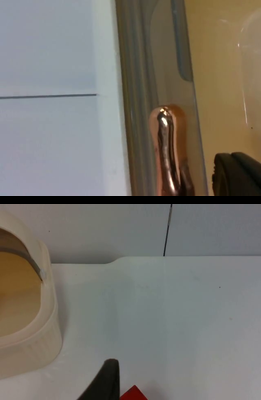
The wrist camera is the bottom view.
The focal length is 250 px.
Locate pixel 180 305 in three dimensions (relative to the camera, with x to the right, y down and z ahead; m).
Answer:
(0.119, -0.008, 0.582)

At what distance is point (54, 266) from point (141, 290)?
243 millimetres

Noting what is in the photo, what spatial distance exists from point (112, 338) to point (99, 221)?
0.928 feet

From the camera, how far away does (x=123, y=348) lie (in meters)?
0.513

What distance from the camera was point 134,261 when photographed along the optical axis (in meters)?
0.675

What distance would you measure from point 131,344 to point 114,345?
0.120ft

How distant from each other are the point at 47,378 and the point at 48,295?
16.5 cm

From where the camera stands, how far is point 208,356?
503 millimetres

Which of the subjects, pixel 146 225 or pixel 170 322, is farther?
pixel 146 225

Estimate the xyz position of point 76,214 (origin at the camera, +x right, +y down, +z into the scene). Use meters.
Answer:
(-0.123, -0.219, 0.580)

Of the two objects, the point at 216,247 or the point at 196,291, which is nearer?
the point at 196,291

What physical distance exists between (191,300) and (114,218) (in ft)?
0.874

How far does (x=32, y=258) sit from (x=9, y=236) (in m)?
0.047

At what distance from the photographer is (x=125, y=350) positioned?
1.676ft

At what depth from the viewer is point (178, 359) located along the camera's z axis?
0.499 meters

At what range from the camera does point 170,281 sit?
2.065 ft

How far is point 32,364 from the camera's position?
18.02 inches

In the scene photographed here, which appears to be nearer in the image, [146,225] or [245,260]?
[146,225]

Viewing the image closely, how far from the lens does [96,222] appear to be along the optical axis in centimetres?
59.9

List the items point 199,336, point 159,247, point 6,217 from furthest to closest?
point 159,247 > point 199,336 > point 6,217

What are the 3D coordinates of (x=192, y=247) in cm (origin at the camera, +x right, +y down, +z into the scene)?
(16.7, -16.5, 66.3)

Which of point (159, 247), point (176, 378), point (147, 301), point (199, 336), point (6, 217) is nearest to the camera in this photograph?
point (6, 217)

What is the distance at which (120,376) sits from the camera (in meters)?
0.478
